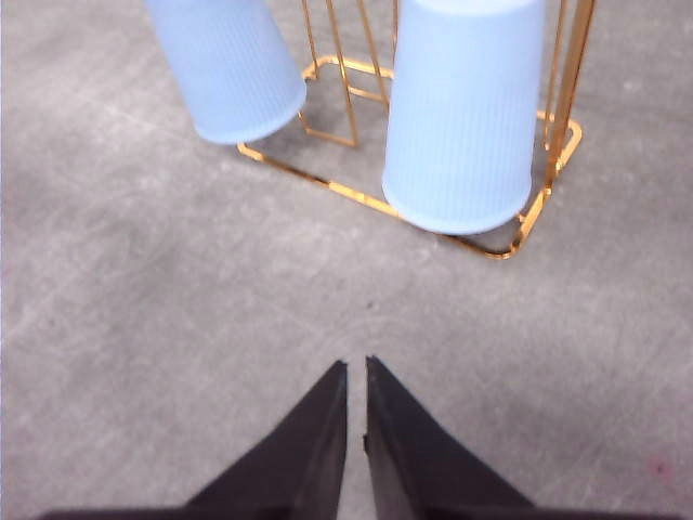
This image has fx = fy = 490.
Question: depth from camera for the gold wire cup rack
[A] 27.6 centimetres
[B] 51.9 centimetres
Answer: A

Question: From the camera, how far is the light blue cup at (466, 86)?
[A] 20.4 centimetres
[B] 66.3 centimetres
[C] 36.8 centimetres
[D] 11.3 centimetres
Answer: A

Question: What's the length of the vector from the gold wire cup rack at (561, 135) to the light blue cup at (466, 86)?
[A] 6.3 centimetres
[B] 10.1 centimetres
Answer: B

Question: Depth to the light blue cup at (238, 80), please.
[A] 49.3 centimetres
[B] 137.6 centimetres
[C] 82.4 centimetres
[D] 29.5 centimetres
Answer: D

